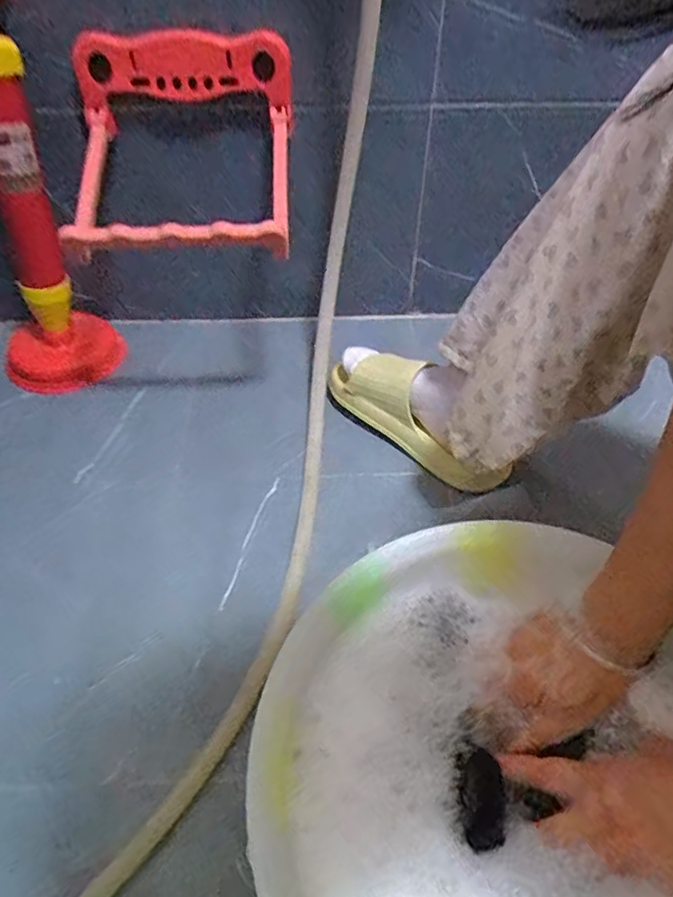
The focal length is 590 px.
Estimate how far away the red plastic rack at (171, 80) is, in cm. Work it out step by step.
Edges: (59, 230), (288, 228)
True span ≈ 22.4 cm
Span in the image = √((288 - 59)² + (230 - 228)²) = 229 px
Depth = focal length × true span / span in the image = 590 × 22.4 / 229 = 57.7 cm
